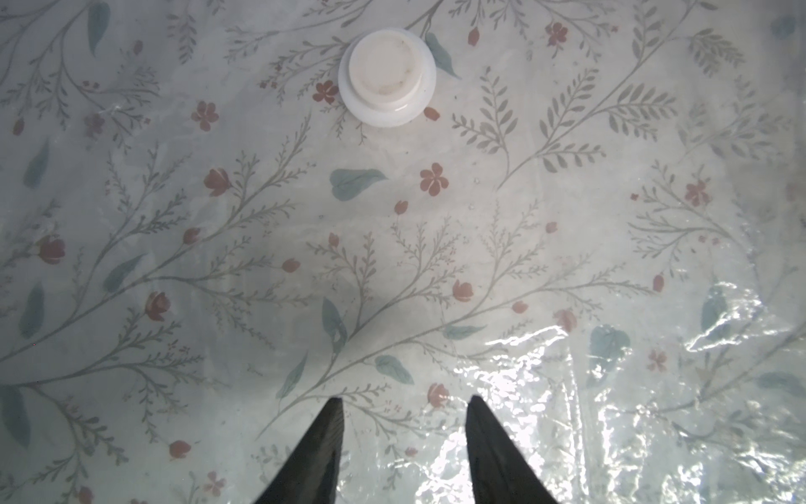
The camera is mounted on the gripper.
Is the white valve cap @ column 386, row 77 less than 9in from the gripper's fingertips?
Yep.
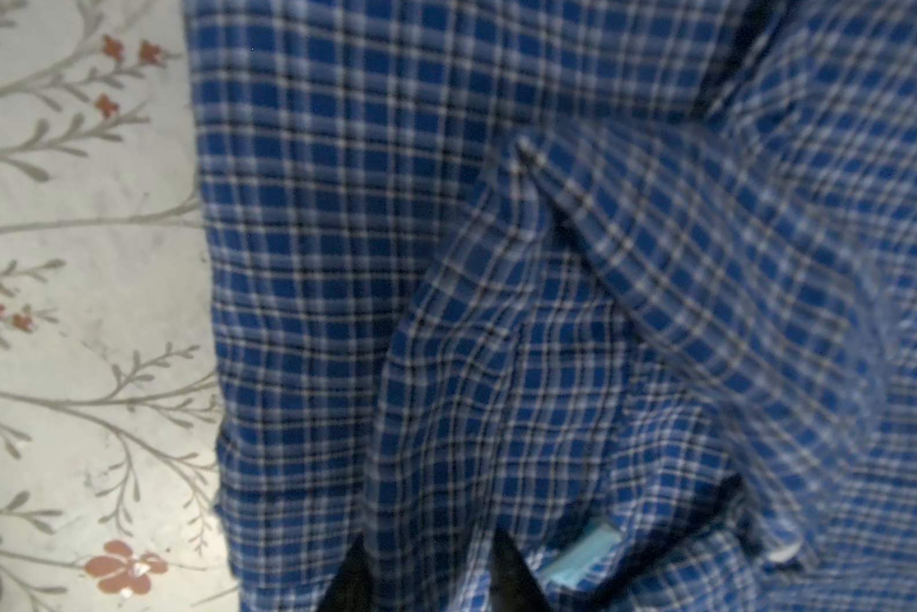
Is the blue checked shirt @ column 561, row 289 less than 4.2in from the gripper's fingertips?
Yep.
